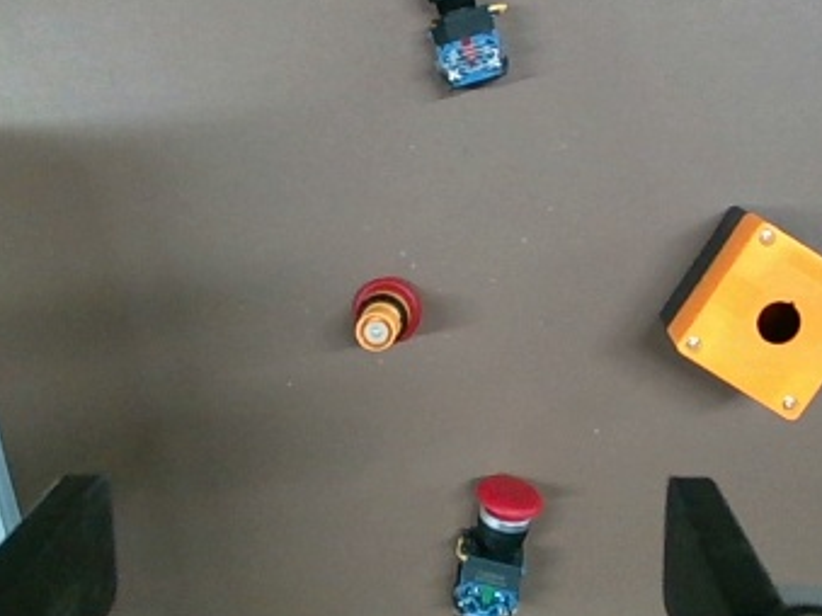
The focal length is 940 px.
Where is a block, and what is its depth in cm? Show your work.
Location: (765, 311)
Edge pixels: (725, 379), (808, 248)
Span in the image = sqrt((808 - 725)^2 + (379 - 248)^2) = 155 px
True span ≈ 7.6 cm
Depth = focal length * true span / span in the image = 940 * 7.6 / 155 = 46.1 cm
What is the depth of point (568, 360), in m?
0.533
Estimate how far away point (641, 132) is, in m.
0.515
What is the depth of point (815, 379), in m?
0.464
